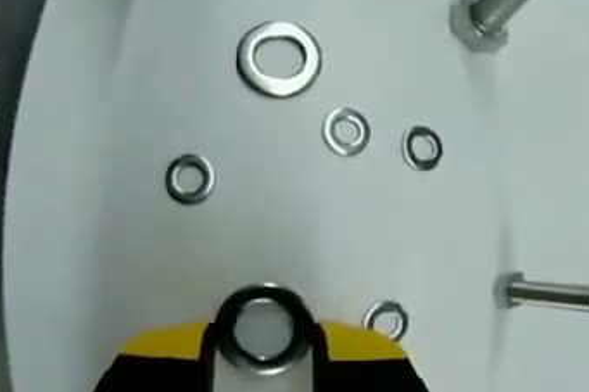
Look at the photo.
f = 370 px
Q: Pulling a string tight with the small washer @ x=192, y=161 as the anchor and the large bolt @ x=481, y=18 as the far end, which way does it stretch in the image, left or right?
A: right
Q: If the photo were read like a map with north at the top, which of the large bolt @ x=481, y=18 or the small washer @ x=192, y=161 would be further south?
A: the small washer
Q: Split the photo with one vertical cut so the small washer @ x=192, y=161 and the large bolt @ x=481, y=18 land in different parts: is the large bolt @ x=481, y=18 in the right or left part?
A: right
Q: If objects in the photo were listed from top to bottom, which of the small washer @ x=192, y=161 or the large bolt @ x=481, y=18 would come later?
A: the small washer
